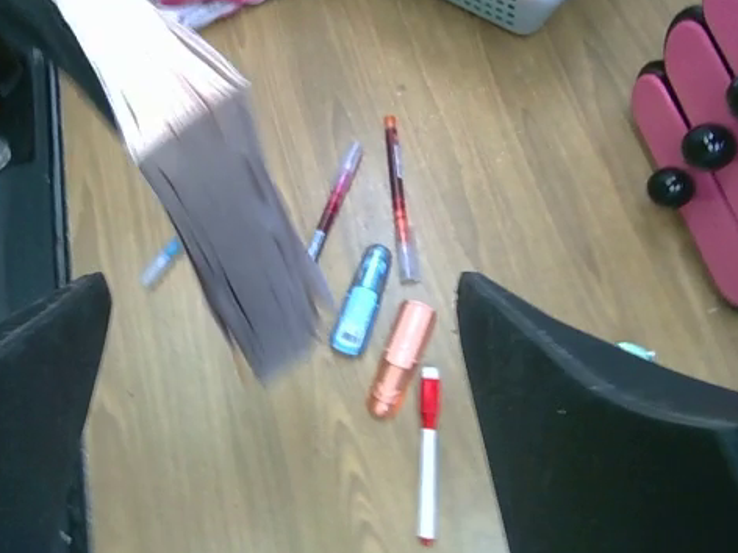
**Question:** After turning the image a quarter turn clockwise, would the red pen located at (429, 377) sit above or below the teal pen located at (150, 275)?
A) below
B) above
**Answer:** A

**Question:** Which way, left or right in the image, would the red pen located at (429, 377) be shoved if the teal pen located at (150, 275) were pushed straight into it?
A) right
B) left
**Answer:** A

